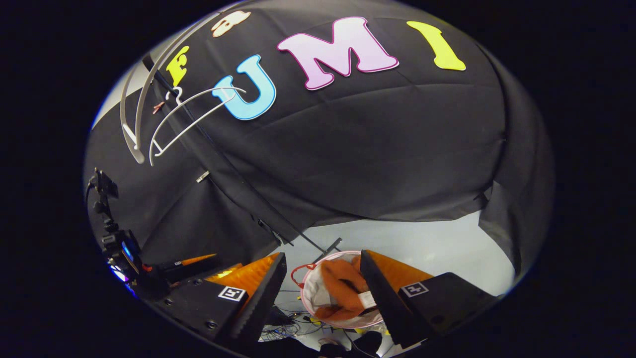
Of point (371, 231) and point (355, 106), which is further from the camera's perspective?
point (371, 231)

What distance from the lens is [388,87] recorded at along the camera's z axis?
1.298ft

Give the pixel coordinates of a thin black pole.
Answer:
[284,217]

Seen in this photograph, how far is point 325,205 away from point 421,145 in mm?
653

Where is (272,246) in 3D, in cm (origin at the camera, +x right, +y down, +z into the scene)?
(-42.7, 65.8, 130.9)

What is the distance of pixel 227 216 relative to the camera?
101.8 cm

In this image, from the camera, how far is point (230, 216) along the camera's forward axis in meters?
1.035

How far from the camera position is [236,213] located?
3.467 feet

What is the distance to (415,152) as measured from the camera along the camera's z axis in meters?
0.550

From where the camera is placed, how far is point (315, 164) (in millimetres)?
733

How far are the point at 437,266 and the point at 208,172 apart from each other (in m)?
1.600

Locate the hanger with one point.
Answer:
(191, 112)

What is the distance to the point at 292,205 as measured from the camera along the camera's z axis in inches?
41.21

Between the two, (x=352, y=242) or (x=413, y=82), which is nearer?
(x=413, y=82)

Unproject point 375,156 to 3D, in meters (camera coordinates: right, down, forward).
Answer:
(0.231, -0.123, 0.621)

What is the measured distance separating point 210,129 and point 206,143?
0.111m

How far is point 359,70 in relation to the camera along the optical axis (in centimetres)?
37.8

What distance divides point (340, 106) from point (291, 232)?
3.720 ft

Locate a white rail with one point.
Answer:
(139, 105)

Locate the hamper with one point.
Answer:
(310, 293)

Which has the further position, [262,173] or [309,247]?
[309,247]
